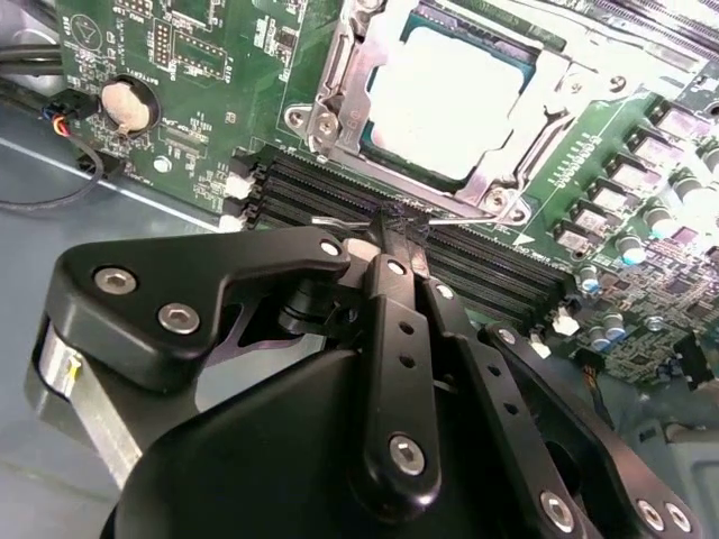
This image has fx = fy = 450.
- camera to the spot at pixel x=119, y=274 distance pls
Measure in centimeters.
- Approximately 7 centimeters
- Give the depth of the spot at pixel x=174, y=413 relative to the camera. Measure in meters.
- Approximately 0.07 meters
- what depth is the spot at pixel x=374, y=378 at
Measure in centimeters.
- Approximately 7 centimeters
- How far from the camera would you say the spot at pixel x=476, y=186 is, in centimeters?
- Approximately 17 centimeters
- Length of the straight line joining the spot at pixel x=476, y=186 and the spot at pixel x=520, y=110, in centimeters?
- Approximately 3 centimeters
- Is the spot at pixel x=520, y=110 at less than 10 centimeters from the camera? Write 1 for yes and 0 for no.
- 0
